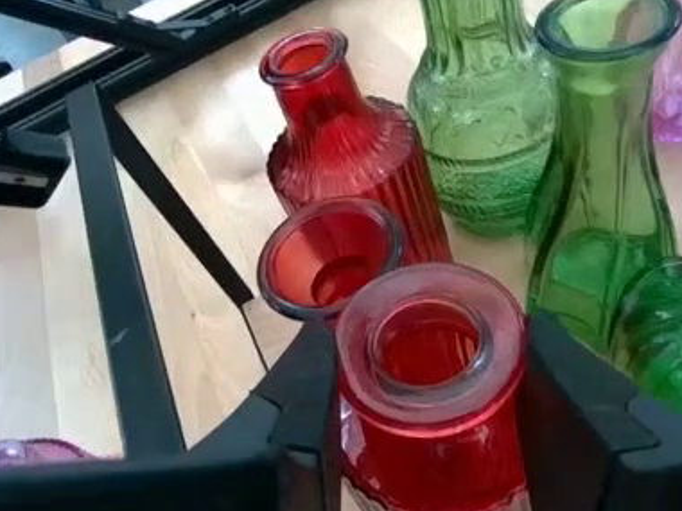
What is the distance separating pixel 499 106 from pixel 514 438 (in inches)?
6.74

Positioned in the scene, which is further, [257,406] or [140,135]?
[140,135]

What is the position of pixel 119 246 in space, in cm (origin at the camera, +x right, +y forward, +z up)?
(-5.2, 13.9, 0.2)

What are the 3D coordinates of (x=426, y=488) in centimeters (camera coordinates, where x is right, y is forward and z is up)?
(1.3, 8.7, -3.5)

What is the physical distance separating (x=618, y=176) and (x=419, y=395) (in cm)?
13.5

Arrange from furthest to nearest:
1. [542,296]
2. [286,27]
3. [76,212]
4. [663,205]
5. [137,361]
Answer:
[286,27] > [76,212] > [542,296] > [663,205] > [137,361]

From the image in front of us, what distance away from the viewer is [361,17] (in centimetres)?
51.8

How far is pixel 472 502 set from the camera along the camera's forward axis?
88 millimetres

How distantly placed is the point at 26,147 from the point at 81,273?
10.9cm

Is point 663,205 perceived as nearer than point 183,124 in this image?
Yes

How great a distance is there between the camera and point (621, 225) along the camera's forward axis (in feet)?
0.65

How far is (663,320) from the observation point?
17.0 centimetres

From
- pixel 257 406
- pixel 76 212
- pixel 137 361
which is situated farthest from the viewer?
pixel 76 212

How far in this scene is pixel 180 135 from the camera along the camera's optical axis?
0.49m

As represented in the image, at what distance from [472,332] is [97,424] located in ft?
0.97

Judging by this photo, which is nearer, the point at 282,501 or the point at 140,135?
the point at 282,501

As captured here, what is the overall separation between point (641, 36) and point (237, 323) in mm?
257

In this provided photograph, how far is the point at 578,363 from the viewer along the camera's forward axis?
81mm

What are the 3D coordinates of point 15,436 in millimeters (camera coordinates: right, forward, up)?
(-191, 346, -107)

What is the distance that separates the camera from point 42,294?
0.42 metres

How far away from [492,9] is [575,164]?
0.06m

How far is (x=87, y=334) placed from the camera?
1.245 feet

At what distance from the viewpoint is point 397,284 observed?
0.10 metres
